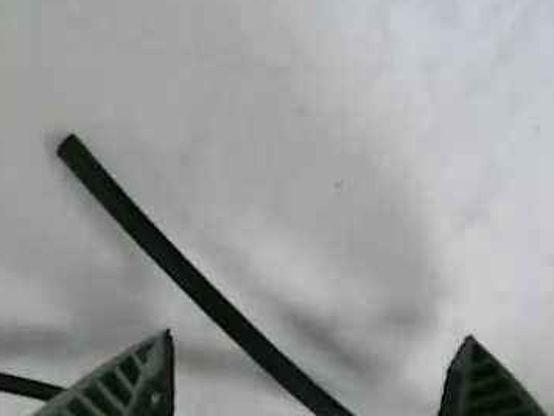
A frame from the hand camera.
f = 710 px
which one closer to camera, point (428, 3) or point (364, 380)? Point (428, 3)
please estimate depth for point (293, 237)
Round it. 13 centimetres
Based on this photo, what's the distance between point (192, 169) and point (462, 296)? Round it. 5 centimetres
